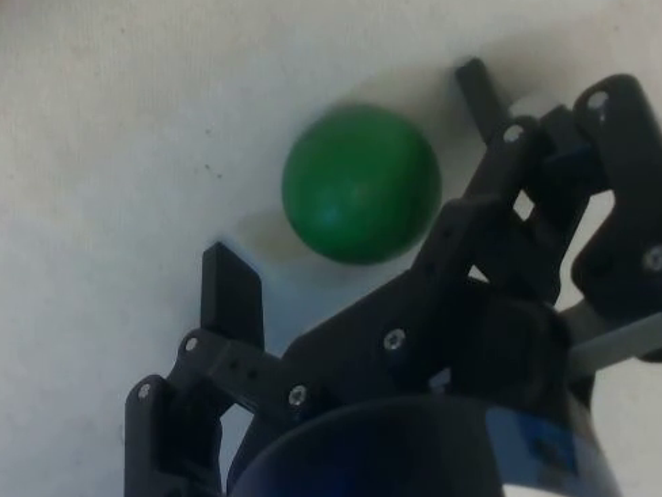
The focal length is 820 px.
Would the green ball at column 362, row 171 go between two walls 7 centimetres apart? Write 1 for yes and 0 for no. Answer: 1
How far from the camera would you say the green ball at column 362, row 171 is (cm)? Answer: 21.0 centimetres
